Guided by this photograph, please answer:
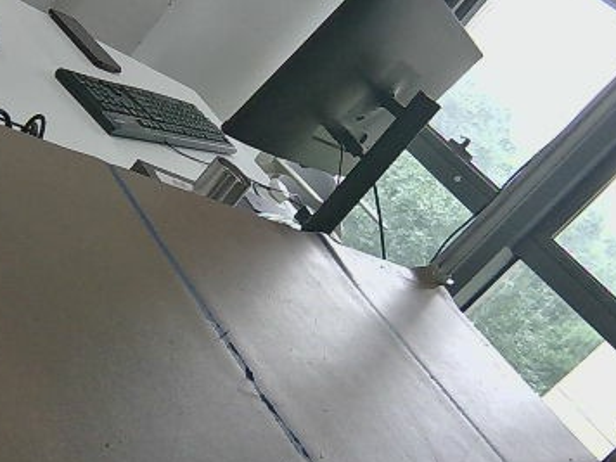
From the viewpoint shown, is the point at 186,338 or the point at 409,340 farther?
the point at 409,340

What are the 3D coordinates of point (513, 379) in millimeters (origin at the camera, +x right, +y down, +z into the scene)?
(311, 228, 1278)

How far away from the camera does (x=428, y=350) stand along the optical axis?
3.468 feet

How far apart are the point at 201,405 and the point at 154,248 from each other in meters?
0.188

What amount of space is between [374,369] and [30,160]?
1.355 ft

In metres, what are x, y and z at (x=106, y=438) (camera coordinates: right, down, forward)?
(-0.111, 0.115, 0.438)

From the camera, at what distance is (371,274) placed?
3.809 feet

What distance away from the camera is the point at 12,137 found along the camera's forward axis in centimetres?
64.9

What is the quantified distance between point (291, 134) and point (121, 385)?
70.4 cm

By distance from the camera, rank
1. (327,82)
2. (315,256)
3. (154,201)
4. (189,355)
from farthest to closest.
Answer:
(327,82) > (315,256) > (154,201) > (189,355)

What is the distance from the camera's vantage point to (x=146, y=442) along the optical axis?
46.4 cm

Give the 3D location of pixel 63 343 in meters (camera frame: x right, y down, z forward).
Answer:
(-0.148, 0.068, 0.477)

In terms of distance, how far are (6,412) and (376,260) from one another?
891mm

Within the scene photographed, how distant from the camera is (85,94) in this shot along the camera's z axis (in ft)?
3.844

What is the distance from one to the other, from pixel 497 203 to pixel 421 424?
2.146 feet

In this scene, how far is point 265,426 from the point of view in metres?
0.581

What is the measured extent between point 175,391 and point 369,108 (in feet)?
2.648

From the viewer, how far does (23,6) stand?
1344mm

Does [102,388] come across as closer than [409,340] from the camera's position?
Yes

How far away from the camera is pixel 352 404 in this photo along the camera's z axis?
0.734 metres

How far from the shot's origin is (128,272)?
615 mm

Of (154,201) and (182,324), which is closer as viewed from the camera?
(182,324)

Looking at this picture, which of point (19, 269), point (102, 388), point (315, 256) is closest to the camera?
point (102, 388)
